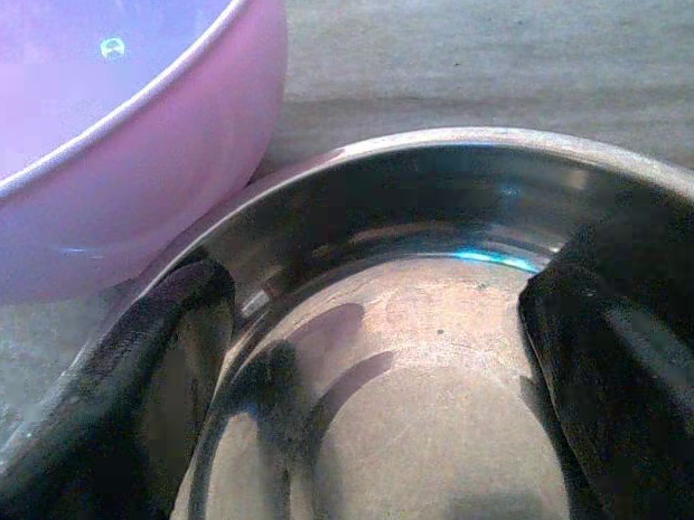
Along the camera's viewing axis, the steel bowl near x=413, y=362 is 4.0 inches out.
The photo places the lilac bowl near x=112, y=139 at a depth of 2.8 inches.
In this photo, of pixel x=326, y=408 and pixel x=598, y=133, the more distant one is pixel x=598, y=133.
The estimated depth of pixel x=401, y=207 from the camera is 4.2 inches.
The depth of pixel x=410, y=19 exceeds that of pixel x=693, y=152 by 2.5 inches.
